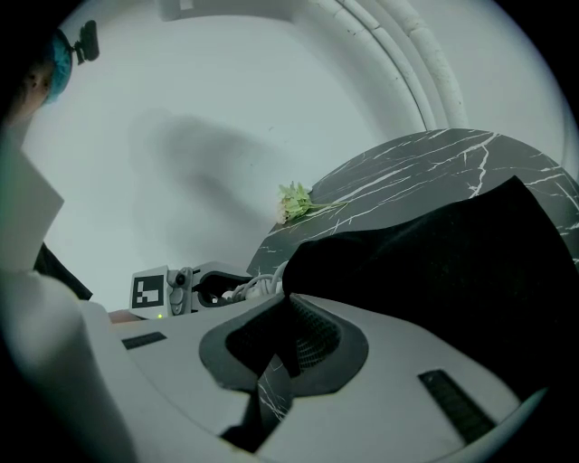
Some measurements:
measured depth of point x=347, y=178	39.8 centimetres
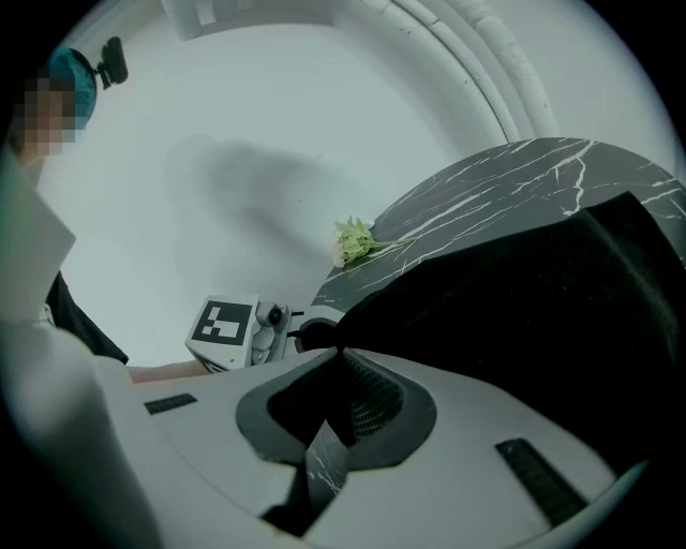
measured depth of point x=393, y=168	54.4 centimetres
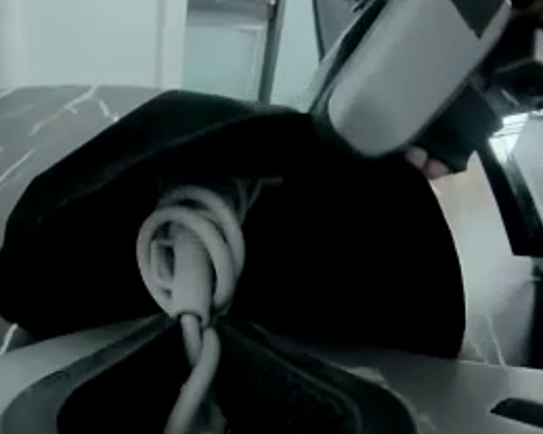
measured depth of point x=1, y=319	11.9 centimetres
